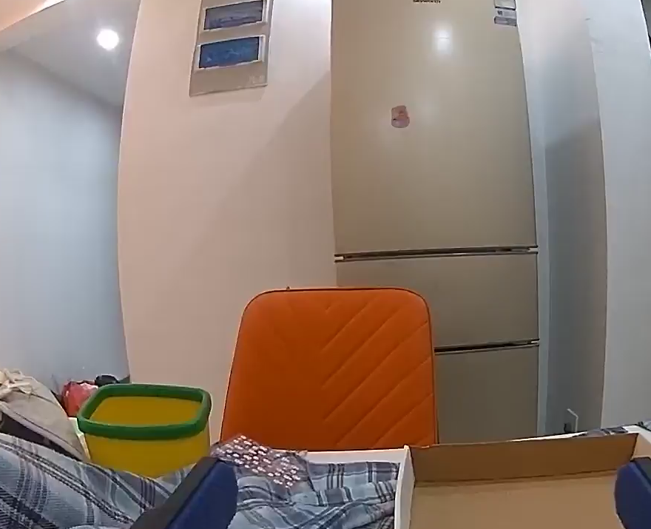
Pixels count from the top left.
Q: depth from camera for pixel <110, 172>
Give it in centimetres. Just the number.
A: 337.0
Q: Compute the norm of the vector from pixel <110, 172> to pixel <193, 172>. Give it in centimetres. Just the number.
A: 211.4
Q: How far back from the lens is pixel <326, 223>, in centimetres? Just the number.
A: 166.8
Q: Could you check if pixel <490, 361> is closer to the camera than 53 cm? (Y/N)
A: N.
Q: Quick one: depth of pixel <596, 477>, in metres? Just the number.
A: 0.345
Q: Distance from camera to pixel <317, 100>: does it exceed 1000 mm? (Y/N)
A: Y.
